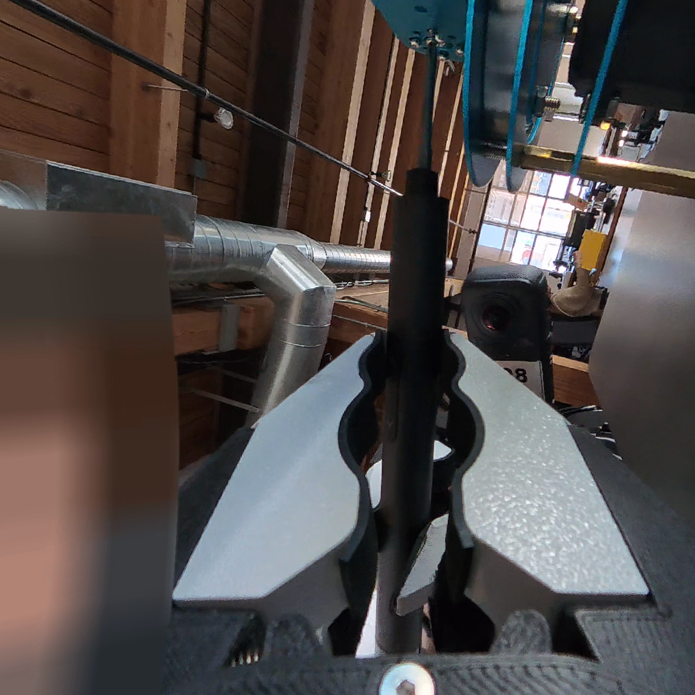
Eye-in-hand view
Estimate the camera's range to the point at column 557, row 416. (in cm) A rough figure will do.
around 9 cm
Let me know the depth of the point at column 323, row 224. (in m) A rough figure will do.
around 4.57 m
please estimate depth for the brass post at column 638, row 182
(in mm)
around 123 mm
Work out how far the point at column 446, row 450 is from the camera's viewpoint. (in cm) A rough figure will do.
around 21 cm
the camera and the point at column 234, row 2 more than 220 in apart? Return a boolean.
false
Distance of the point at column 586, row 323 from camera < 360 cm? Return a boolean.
true
